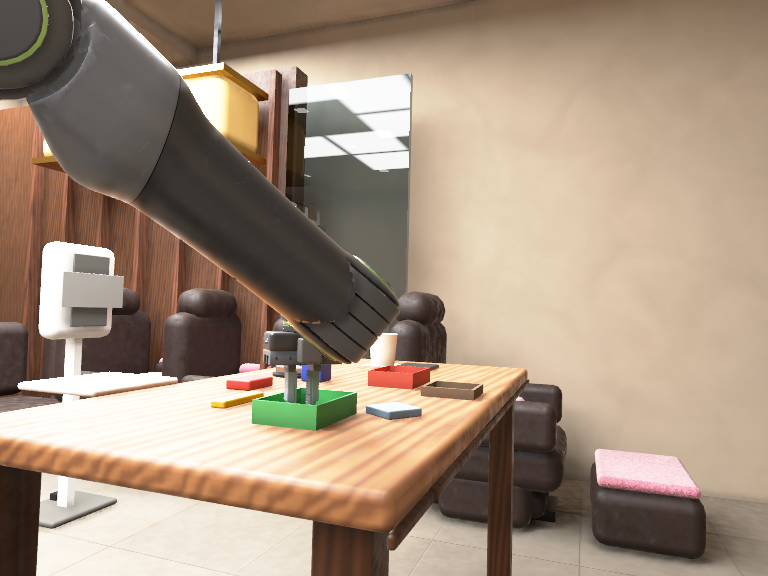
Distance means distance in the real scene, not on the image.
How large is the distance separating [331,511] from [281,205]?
29.6cm

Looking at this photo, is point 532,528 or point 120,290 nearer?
point 532,528

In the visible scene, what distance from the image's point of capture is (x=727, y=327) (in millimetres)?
3059

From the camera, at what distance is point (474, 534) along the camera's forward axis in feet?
7.993

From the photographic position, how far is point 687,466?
3093mm

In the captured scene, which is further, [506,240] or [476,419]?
[506,240]

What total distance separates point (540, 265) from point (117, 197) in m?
3.257

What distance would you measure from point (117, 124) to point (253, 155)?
3.235 metres

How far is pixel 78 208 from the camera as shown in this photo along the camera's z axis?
165.88 inches

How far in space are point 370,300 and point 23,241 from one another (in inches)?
192.08

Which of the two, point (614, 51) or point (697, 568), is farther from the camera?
point (614, 51)

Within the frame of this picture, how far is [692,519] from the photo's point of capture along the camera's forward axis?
2205 mm

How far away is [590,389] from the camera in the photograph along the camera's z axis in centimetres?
328.9

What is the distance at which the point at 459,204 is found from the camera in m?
3.625

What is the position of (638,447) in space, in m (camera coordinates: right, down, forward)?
(1.494, 0.936, 3.184)

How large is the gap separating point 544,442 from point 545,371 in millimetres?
1062

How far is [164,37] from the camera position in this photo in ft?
13.508

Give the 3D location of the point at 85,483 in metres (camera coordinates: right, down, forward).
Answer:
(-1.640, 1.074, 2.981)

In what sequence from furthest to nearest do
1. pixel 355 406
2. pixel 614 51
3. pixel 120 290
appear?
pixel 614 51 > pixel 120 290 > pixel 355 406

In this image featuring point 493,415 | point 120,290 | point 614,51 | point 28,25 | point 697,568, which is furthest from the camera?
point 614,51

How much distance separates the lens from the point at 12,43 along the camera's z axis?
0.308 m

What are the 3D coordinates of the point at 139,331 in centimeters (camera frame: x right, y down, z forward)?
(-164.8, 29.3, 365.6)

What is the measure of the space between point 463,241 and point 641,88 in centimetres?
140.1
